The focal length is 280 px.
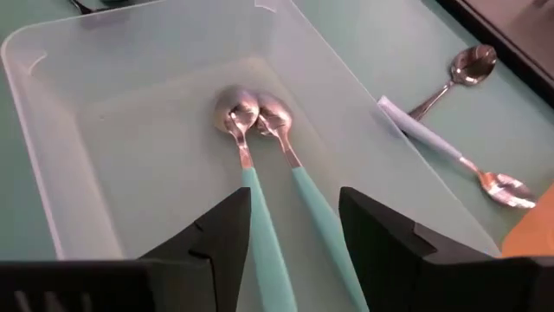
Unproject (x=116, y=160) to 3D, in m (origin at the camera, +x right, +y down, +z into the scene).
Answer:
(-0.117, 0.003, 0.202)

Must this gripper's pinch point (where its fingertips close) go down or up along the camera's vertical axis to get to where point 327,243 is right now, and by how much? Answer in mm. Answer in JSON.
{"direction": "down", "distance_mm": 43}

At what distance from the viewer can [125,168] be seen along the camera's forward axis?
0.659ft

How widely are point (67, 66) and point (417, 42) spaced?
348 mm

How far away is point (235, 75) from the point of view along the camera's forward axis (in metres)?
0.259

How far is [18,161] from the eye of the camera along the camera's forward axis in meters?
0.191

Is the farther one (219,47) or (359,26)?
(359,26)

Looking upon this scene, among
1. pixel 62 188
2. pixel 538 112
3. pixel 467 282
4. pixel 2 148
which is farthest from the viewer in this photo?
pixel 538 112

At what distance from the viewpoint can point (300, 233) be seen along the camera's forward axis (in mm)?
199

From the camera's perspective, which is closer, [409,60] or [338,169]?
[338,169]

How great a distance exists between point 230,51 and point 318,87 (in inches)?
3.57

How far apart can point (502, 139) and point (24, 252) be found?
0.401 m

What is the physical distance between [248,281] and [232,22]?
19.8cm

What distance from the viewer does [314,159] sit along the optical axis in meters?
0.229

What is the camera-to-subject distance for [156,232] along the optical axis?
18.4cm

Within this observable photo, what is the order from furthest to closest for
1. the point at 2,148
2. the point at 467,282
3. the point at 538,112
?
the point at 538,112 > the point at 2,148 > the point at 467,282

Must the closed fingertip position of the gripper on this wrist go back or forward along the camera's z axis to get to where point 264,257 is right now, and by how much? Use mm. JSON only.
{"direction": "forward", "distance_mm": 71}

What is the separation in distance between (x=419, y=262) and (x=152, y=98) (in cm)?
23.1

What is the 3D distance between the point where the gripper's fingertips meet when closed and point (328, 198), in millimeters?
110

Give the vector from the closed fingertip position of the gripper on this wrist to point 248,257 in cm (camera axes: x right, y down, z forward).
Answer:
(-3.0, 4.9, 7.7)

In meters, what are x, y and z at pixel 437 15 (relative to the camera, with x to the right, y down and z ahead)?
(0.209, -0.184, 0.363)

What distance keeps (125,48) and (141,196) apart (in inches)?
4.29

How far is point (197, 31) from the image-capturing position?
0.734ft

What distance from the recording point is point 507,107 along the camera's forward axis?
0.990ft

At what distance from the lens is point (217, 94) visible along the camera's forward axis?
0.808ft

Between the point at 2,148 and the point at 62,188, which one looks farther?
the point at 2,148

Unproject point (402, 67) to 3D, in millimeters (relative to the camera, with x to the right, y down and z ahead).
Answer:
(136, -97, 304)
